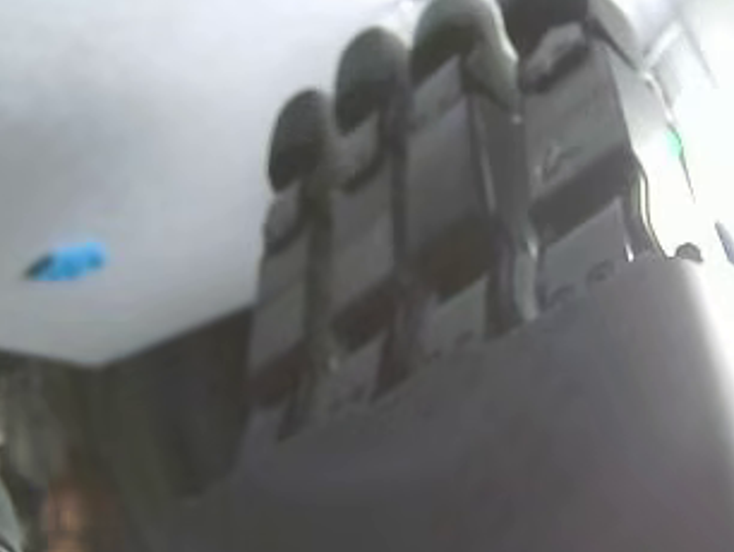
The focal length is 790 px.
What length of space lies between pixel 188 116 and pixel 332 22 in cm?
9.5

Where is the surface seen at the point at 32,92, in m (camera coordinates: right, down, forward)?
(-0.145, -0.080, 0.337)

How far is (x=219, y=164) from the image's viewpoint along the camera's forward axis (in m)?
0.508

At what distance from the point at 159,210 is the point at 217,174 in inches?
2.18

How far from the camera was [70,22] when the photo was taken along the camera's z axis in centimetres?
30.1

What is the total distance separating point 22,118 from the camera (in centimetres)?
35.3

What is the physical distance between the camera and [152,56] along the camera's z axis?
349mm

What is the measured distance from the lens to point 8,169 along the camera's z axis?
39.4cm

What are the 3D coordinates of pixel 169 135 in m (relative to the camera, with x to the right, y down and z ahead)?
(-0.110, -0.078, 0.435)

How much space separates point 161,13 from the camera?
0.319m

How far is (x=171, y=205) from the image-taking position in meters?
0.549

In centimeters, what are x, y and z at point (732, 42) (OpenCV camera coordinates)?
(24.3, -15.6, 53.7)

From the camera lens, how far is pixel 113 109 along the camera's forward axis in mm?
380

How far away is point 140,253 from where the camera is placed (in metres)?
0.628
